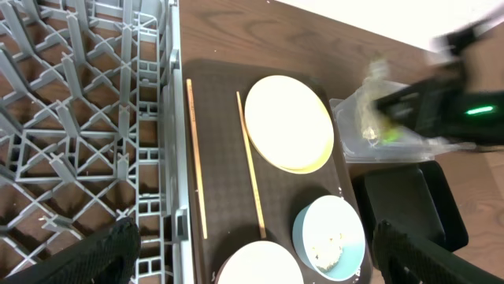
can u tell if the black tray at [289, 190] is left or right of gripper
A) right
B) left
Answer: A
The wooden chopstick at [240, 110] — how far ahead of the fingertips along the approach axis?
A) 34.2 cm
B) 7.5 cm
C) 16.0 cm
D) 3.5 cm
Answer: A
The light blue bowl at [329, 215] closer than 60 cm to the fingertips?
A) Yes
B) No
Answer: A
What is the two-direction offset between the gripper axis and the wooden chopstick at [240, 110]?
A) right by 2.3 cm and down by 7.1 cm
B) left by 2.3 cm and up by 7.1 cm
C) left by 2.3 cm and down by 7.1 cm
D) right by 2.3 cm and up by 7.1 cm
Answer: C
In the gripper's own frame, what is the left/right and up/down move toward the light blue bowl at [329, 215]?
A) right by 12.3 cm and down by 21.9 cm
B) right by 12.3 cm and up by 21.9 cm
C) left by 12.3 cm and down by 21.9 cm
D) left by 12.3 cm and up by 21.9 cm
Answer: A
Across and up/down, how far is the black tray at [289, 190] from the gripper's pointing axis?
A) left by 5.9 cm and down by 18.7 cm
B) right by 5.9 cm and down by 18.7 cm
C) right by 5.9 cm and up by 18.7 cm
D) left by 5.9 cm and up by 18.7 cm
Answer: B
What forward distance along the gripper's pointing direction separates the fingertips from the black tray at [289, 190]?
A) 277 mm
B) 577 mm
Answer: A
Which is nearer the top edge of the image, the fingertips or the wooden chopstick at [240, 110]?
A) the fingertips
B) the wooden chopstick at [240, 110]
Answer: B
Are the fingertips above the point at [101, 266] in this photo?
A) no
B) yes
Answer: B
